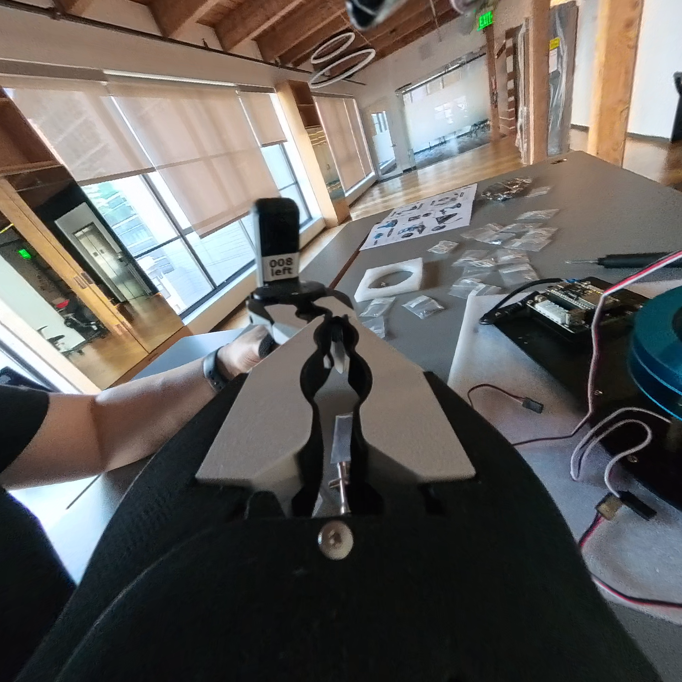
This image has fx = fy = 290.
Estimate the camera's range to pixel (48, 312). -> 2.10 m
what is distance of pixel (222, 255) to the camera -> 4.39 m
Tell me which of the grey desk at (609, 206) and pixel (191, 79) is more distant from the lens. -> pixel (191, 79)
Figure out whether pixel (462, 345) or pixel (204, 26) is nearer the camera. -> pixel (462, 345)
Q: distance between pixel (222, 255) and the grey desk at (609, 206)? -> 4.65 m
